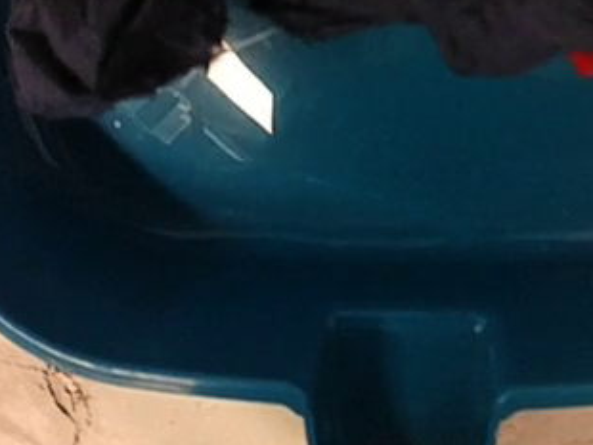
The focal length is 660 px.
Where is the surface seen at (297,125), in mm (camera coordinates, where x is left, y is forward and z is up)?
(0, 80, 12)

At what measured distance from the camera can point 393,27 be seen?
72 mm

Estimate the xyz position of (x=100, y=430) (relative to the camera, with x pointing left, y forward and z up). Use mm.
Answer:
(36, 112, -37)

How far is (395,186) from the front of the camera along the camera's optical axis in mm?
81

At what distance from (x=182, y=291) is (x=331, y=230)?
0.020 m

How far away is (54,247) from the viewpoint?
0.080m

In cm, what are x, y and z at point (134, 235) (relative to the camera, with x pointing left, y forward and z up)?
(2.2, 8.8, -0.2)

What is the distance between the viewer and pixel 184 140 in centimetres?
8.4

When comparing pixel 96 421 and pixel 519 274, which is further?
pixel 96 421

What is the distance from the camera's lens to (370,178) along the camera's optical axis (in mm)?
81

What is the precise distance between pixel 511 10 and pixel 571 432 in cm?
7.3

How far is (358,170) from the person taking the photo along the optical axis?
0.081 metres

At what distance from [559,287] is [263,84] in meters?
0.043

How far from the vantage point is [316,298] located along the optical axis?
0.252ft

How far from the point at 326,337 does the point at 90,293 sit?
2.9cm

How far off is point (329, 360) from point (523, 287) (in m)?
0.024

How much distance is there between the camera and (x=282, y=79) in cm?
7.8

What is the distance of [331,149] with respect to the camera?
0.081 metres

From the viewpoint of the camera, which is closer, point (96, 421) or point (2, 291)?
point (2, 291)

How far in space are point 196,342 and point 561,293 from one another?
42mm

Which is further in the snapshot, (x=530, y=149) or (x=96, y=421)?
(x=96, y=421)
